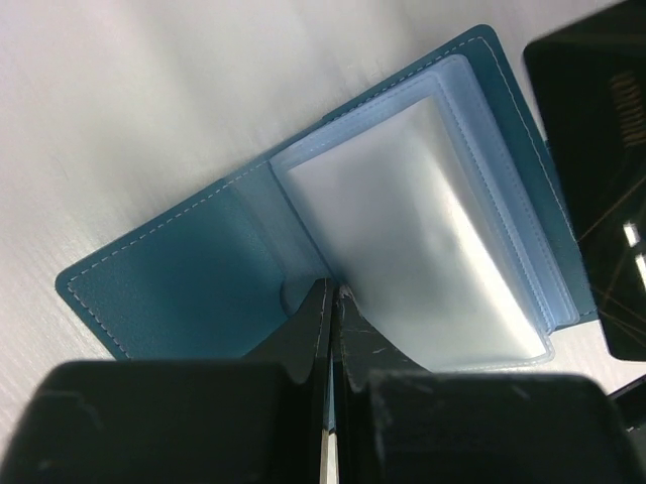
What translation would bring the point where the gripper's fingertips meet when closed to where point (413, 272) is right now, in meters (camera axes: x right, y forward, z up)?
(0.027, -0.019, 0.009)

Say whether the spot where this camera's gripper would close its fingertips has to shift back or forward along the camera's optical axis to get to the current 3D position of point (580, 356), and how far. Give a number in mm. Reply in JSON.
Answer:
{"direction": "forward", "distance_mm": 28}

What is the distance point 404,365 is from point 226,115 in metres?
0.10

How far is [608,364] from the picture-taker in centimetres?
18.1

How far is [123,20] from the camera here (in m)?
0.13

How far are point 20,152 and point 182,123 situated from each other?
0.05 meters

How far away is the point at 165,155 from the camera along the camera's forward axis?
0.444 feet

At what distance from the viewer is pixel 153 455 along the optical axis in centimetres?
2.9

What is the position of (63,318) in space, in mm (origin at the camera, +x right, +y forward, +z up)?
(-96, 141, -27)

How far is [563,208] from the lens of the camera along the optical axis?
4.80 inches

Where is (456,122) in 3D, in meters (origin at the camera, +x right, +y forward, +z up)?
(0.038, 0.117, 0.036)

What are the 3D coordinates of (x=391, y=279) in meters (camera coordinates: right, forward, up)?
(0.021, 0.133, -0.013)

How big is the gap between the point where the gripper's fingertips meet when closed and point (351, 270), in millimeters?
17

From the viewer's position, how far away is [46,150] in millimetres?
130

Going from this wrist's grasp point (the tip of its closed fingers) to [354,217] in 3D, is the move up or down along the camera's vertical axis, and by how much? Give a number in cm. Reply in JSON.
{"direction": "up", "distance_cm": 2.7}

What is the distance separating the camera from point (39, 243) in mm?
135

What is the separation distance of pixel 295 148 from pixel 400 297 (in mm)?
61

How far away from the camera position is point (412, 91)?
0.12 m

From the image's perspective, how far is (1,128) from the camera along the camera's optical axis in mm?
127

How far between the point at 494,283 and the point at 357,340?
0.06 meters

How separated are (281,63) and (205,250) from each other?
0.07 m

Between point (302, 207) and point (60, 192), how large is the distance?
0.08 m
